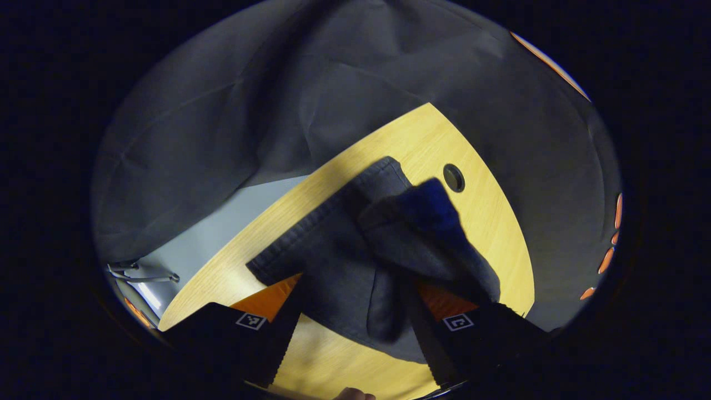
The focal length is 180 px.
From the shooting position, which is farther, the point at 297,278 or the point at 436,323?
the point at 297,278

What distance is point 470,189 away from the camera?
288 mm

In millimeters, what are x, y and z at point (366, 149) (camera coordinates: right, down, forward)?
(15, -81, 225)

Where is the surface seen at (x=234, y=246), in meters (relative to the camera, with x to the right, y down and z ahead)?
(-0.121, 0.049, 0.145)

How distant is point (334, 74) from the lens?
389 mm

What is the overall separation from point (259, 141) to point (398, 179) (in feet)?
1.978

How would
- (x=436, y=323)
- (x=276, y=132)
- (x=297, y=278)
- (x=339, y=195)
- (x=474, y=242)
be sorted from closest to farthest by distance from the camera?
(x=436, y=323), (x=297, y=278), (x=339, y=195), (x=474, y=242), (x=276, y=132)

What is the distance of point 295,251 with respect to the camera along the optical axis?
159mm

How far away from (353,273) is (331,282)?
2.6cm

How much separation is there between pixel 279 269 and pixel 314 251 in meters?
0.041

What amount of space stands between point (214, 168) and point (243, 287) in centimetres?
59.7

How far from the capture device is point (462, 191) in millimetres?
278

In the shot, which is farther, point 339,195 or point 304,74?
point 304,74

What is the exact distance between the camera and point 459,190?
27.4 centimetres

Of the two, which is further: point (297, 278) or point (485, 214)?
point (485, 214)

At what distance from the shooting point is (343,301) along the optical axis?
0.160 m

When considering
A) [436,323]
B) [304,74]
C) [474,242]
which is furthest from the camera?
[304,74]

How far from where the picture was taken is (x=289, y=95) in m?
0.440

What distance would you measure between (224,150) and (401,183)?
1.927 ft

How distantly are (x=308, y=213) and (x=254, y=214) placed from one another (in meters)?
0.853

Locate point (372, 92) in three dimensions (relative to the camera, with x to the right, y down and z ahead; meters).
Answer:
(0.053, -0.368, 0.422)

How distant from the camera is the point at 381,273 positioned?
0.583 ft

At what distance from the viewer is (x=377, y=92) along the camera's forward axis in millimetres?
416
